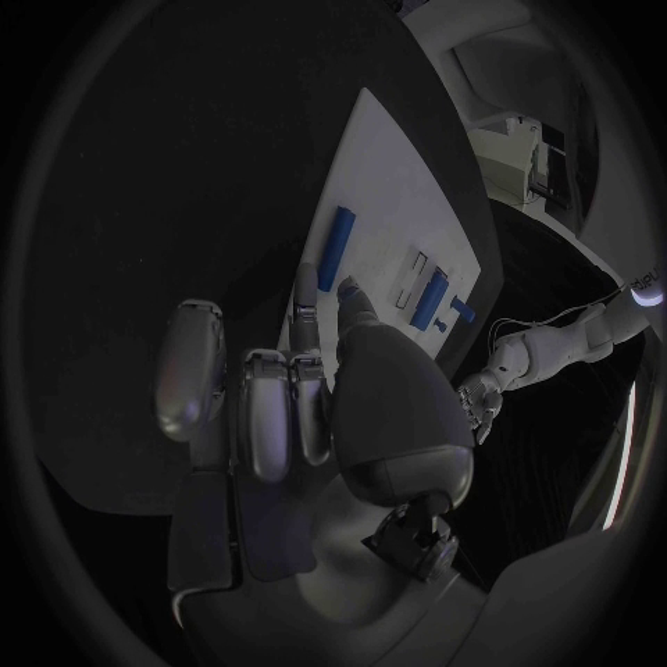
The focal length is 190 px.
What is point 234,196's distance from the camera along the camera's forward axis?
3.66 inches

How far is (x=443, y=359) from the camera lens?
445 millimetres

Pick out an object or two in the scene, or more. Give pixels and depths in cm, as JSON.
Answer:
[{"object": "board", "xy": [396, 182], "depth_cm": 13.8}, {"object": "bar", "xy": [334, 249], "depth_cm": 12.5}]

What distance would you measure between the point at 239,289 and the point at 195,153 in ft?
0.254

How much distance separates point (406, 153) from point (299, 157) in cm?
9.9

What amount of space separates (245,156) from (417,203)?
0.158 m

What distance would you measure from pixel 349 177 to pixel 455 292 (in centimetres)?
26.1

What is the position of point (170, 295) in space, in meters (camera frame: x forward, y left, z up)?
(0.098, 0.107, 0.020)

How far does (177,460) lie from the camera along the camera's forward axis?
0.158 metres

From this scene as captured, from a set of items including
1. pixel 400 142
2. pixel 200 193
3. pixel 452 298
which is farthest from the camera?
pixel 452 298

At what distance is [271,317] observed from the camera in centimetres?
14.5

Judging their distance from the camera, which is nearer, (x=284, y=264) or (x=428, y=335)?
(x=284, y=264)

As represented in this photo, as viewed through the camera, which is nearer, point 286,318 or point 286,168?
point 286,168

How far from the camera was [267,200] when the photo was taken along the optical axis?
0.340 feet

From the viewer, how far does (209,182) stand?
3.21 inches

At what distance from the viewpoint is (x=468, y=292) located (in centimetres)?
33.2

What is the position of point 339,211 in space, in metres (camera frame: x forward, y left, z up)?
(0.117, -0.007, 0.066)

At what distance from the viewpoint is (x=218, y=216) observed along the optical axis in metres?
0.094
